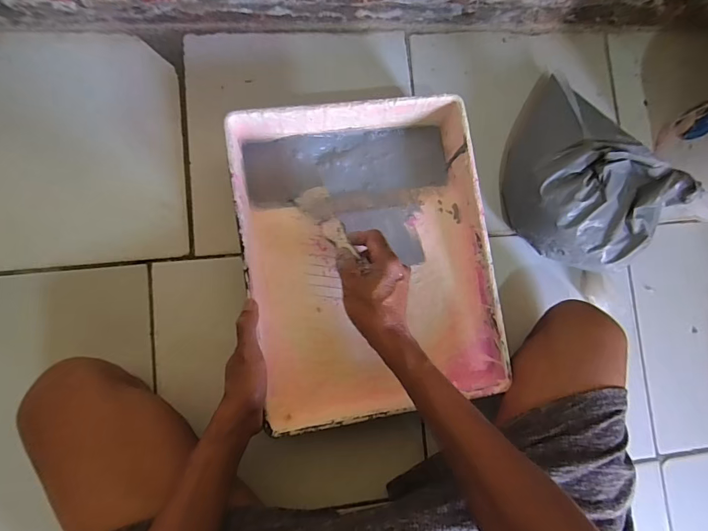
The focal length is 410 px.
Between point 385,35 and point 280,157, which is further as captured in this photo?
point 385,35

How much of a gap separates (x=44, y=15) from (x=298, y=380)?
1.782ft

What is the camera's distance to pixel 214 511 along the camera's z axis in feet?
1.152

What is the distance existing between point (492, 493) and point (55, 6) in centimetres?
69.6

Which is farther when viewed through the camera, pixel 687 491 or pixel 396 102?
pixel 687 491

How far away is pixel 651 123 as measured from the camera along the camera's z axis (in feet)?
1.958

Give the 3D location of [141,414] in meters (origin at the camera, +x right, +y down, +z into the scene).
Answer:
(-0.200, 0.140, 0.390)

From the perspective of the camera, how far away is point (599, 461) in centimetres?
38.3

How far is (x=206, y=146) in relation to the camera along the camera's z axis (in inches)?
21.07

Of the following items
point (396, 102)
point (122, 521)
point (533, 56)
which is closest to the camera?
point (122, 521)

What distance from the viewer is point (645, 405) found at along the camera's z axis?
0.558 metres

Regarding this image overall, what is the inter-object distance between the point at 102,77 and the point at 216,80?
0.475 feet

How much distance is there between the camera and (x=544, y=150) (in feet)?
1.696

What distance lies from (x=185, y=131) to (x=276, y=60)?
0.506 feet

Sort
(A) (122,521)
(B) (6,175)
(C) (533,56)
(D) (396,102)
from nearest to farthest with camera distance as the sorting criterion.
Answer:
(A) (122,521) < (D) (396,102) < (B) (6,175) < (C) (533,56)

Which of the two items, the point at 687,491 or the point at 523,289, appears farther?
the point at 687,491

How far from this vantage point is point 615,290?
0.553 metres

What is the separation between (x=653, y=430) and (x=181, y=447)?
604 millimetres

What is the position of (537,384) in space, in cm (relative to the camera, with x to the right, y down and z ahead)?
(19.7, 12.8, 43.2)

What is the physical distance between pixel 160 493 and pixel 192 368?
0.542 ft

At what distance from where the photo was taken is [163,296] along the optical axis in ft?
1.678

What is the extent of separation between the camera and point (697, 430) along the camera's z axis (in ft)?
1.850

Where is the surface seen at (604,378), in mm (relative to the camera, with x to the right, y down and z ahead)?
(262, 118, 418)
